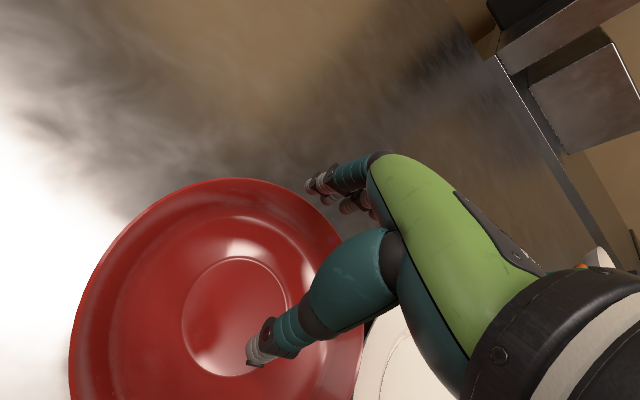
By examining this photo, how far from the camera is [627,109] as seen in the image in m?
1.048

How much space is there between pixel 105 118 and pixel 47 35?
64 mm

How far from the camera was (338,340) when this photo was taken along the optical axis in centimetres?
22.4

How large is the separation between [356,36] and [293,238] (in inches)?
14.63

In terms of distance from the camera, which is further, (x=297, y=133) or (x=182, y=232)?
(x=297, y=133)

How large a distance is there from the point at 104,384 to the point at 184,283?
0.201ft

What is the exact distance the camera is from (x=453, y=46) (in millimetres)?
780

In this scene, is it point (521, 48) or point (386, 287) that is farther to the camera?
point (521, 48)

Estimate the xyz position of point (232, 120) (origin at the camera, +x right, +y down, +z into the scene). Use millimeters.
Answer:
(-79, -72, 259)

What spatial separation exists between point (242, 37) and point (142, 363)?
0.972 feet

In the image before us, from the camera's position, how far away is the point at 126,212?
185mm

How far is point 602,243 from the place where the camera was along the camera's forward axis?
1181 mm

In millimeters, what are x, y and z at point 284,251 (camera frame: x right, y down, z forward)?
(-29, 42, 234)

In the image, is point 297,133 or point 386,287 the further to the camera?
point 297,133

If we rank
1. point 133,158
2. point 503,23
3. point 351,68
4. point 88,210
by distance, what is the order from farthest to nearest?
point 503,23
point 351,68
point 133,158
point 88,210

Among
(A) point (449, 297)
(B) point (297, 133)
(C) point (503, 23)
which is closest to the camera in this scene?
(A) point (449, 297)

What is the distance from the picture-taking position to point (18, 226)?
153mm

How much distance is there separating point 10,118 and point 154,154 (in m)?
0.073

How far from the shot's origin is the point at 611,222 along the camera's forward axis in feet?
4.680

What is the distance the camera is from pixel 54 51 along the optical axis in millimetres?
189

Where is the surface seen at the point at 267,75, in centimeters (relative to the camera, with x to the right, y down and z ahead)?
(-5.6, -13.2, 30.4)

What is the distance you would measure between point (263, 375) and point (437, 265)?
6.71 inches

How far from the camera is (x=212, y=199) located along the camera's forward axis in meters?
0.194
